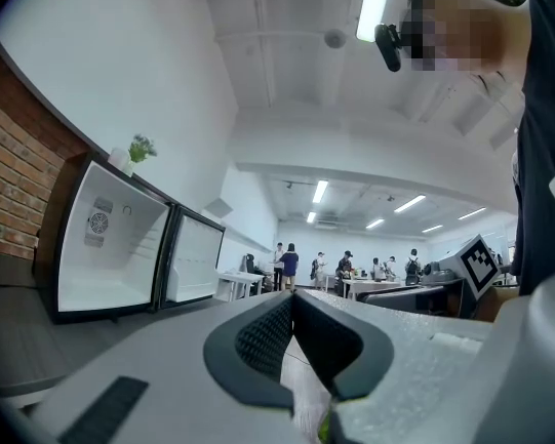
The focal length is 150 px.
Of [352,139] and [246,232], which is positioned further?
[246,232]

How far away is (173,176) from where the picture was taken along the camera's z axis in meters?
1.155

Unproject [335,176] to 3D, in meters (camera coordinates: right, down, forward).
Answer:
(0.753, -0.584, 1.853)

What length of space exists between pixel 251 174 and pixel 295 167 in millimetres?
1416

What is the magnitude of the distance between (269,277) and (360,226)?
3520 millimetres

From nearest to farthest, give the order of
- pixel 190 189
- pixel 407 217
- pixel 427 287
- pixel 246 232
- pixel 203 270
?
pixel 427 287
pixel 203 270
pixel 190 189
pixel 246 232
pixel 407 217

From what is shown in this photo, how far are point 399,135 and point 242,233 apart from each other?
10.202 feet

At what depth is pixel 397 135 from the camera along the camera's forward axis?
1.707 m

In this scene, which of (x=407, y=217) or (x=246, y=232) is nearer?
(x=246, y=232)

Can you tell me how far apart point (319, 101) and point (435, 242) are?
6.548 meters

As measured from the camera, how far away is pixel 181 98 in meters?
0.974

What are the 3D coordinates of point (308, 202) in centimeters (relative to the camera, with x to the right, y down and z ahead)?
(95.8, -60.8, 472.4)

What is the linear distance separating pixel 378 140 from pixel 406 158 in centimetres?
49.2

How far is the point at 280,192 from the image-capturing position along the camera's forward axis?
434.9 cm

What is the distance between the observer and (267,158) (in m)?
1.832

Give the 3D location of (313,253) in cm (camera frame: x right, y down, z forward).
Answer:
(121.6, 110.6, 516.5)

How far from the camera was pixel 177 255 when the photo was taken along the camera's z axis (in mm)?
641

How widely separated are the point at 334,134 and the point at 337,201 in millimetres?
2743

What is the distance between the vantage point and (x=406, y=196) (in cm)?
328.0

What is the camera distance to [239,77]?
1.535m

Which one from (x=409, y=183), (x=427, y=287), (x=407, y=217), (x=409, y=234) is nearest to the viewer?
(x=427, y=287)

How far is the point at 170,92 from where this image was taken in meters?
0.852
